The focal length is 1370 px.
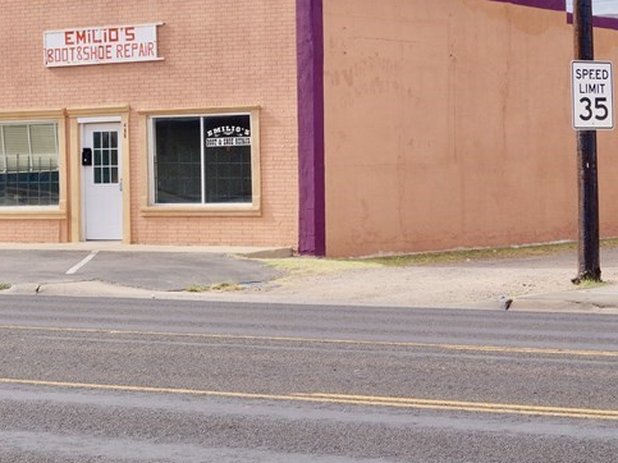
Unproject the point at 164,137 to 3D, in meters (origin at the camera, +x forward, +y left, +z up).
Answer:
(26.55, 2.81, 1.83)

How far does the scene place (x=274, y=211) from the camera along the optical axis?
25.7 meters

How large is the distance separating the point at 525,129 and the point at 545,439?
2246cm

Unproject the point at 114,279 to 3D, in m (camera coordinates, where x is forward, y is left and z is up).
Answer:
(22.69, 3.23, -0.80)

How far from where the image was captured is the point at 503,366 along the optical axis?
1204 cm

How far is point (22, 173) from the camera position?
2777 centimetres

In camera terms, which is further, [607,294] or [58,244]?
[58,244]

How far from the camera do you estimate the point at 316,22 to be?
82.6 feet

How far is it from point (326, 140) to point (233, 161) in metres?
1.90

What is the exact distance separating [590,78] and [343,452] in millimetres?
12950

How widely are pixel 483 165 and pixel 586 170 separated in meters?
8.83

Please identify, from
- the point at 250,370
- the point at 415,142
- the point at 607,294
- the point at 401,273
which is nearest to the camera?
the point at 250,370

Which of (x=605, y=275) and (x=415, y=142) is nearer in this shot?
(x=605, y=275)

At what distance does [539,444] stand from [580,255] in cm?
1271

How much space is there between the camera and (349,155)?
26063 mm

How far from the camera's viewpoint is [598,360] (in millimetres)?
12512

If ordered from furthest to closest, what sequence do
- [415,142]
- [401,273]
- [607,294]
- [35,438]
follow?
1. [415,142]
2. [401,273]
3. [607,294]
4. [35,438]

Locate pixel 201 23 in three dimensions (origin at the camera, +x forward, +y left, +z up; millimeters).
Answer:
(25957, 2046, 3964)

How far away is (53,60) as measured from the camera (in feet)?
88.8

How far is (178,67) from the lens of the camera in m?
26.2

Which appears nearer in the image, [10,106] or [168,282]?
[168,282]

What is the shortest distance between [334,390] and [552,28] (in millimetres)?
22535

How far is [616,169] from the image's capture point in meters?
34.3
